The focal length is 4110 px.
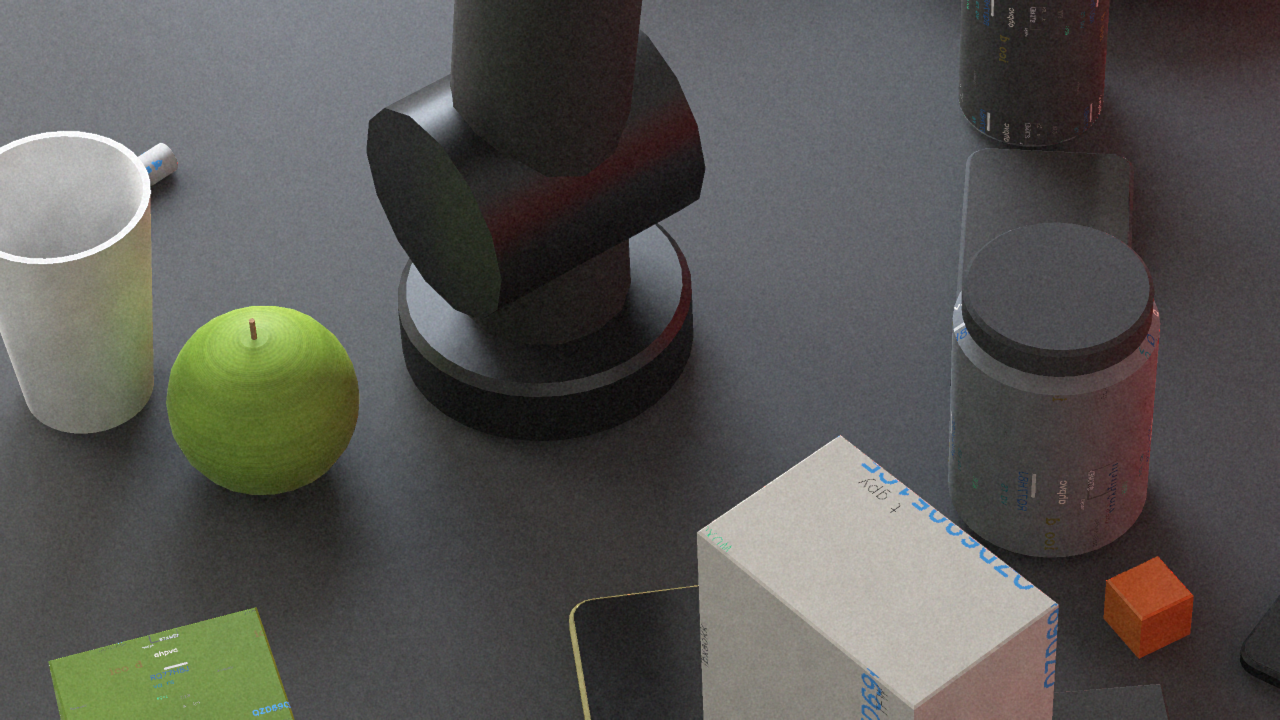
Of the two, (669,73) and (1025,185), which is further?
(1025,185)

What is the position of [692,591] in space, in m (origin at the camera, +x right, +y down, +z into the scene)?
(0.021, 0.094, 1.675)

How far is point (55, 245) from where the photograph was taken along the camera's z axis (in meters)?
1.76

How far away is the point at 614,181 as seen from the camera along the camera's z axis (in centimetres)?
167.9

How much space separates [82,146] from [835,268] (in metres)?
0.34

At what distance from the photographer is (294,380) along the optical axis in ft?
5.53

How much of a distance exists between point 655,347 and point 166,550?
0.728 feet

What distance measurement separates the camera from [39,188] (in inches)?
68.46

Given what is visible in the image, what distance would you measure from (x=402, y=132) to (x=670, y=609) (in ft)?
0.73

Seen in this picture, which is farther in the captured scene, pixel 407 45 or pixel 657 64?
pixel 407 45

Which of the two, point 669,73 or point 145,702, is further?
point 669,73

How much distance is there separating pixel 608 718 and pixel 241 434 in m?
0.19

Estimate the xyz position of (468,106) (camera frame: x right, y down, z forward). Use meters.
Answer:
(-0.069, -0.102, 1.651)

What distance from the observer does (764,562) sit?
1.29 metres

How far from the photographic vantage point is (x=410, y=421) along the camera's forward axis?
175.8cm

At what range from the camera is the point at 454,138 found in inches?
65.12

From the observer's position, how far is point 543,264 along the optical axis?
66.06 inches
